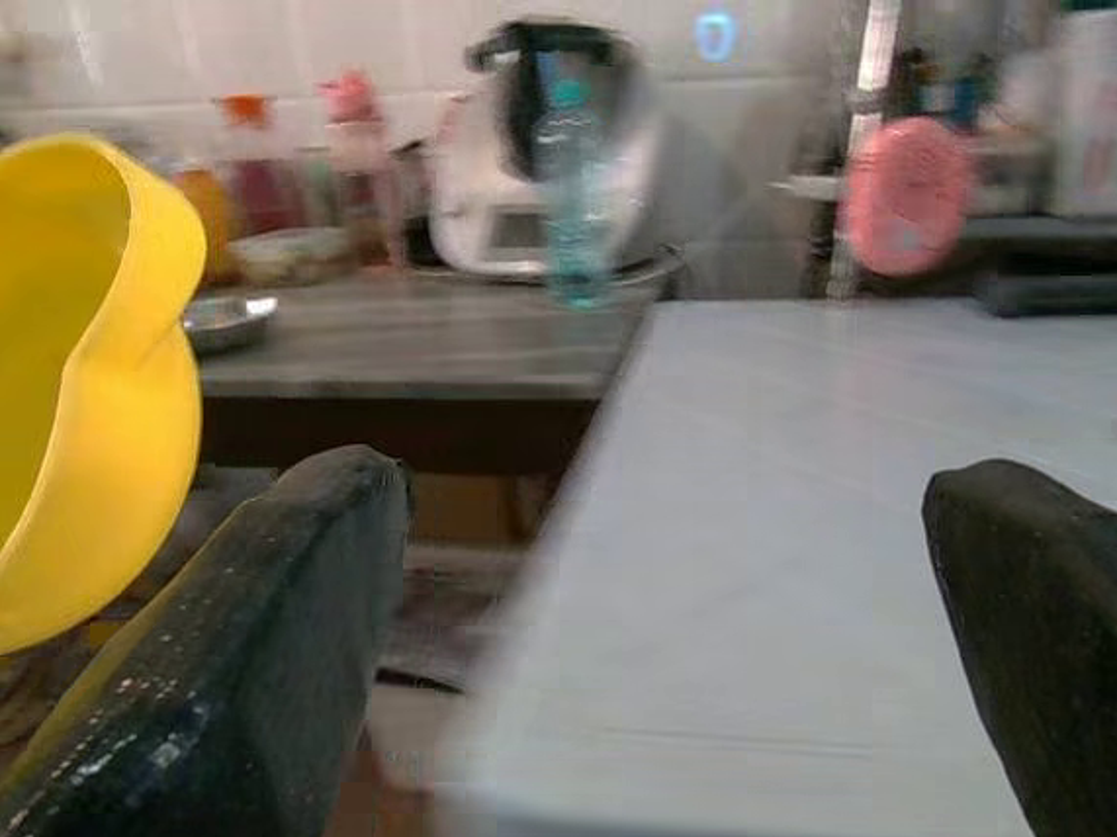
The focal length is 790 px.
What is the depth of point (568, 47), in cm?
96.0
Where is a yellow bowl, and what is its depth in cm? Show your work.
Location: (134, 450)
Edges: (100, 141), (100, 607)
Span in the image = 607 − 141 = 466 px
True span ≈ 10.2 cm
Distance from the camera = focal length × true span / span in the image = 790 × 10.2 / 466 = 17.3 cm
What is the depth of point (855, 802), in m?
0.218
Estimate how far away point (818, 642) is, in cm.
28.9
